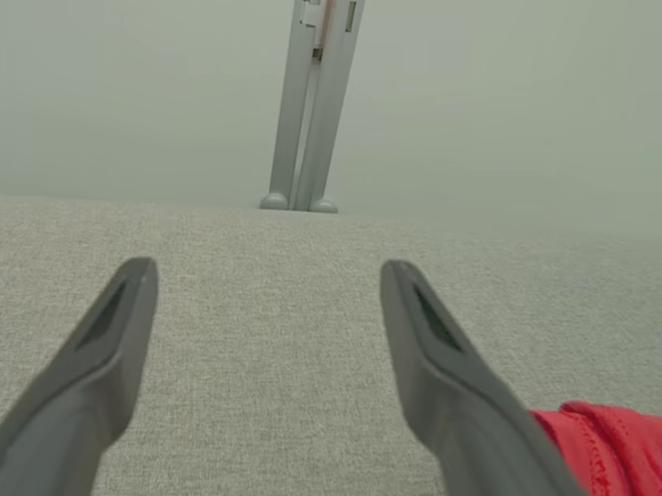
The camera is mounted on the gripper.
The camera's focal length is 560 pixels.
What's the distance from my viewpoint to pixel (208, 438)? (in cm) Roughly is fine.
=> 24 cm
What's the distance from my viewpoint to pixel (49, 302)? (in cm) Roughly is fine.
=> 29 cm
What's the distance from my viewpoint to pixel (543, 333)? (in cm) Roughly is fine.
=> 36 cm
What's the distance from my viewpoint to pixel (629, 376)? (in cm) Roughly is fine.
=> 34 cm
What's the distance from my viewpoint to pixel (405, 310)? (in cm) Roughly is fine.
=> 10 cm
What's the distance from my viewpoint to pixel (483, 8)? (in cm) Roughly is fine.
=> 72 cm
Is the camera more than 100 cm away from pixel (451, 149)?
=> No
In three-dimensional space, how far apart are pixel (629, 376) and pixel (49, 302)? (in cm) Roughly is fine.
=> 33 cm
